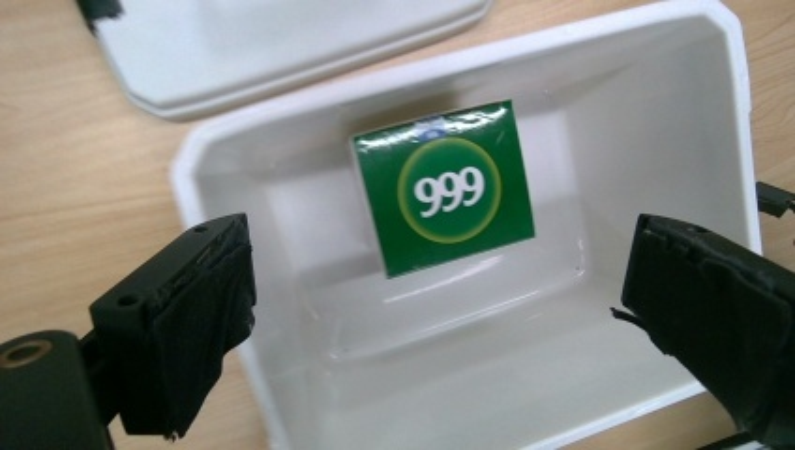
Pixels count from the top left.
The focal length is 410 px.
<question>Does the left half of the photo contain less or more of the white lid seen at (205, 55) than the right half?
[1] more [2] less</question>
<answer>1</answer>
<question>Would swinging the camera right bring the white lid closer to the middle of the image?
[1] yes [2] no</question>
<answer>2</answer>
